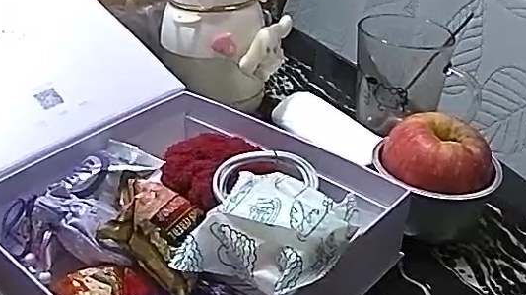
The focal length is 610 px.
Prompt: How must the apple at (435, 151) translate in the camera frame (left/right, up/down, forward/back) to arrive where the lavender box at (3, 67) is? Roughly is fine.
Response: left: 32 centimetres, then up: 8 centimetres, then forward: 7 centimetres

Prompt: To bring the lavender box at (3, 67) to the small bowl at (440, 217), is the motion to the right or to the left in the image?
Response: right

Prompt: To place the pale leaf-print cloth at (277, 235) at the lavender box at (3, 67), which direction across the image would it travel, left or right?
Response: left

Prompt: From this view, does the pale leaf-print cloth at (277, 235) appear narrower than 14 centimetres? Yes or no?
Response: yes

Prompt: Image-space vertical direction needed to move the apple onto the small bowl at (440, 217): up or down?
Response: down

